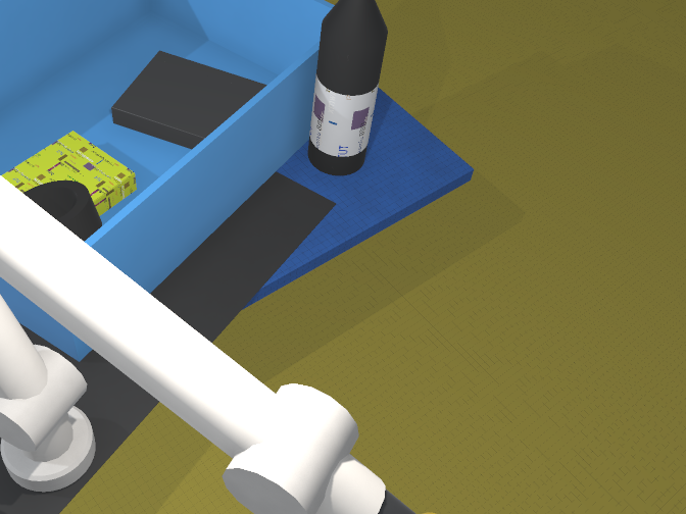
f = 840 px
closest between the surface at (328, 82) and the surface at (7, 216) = The surface at (7, 216).
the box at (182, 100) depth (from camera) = 126 cm.
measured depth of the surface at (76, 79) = 132 cm.
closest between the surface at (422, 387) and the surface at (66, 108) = The surface at (66, 108).
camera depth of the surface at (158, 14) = 144 cm.
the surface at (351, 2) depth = 105 cm.
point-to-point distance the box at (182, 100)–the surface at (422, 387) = 83 cm.
